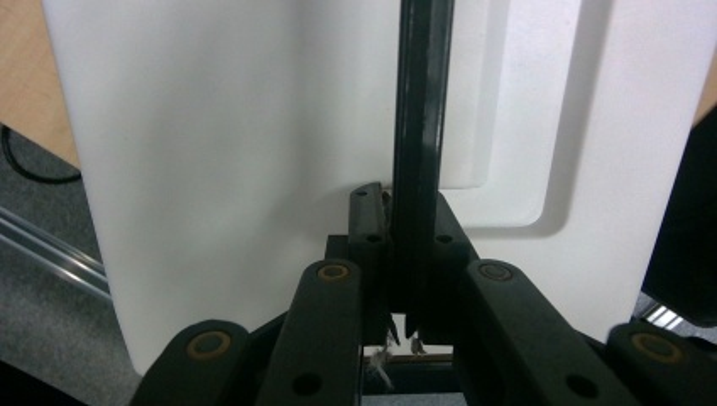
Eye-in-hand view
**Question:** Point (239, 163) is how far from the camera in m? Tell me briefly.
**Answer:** Point (239, 163) sits about 0.181 m away.

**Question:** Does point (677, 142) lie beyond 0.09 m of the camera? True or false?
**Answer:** True

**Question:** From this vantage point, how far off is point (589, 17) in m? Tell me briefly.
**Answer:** Looks like 0.171 m.

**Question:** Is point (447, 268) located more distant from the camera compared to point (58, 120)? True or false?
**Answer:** False

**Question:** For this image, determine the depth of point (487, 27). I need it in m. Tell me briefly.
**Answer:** Depth: 0.173 m.

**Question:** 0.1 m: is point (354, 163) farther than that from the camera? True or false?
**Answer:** True

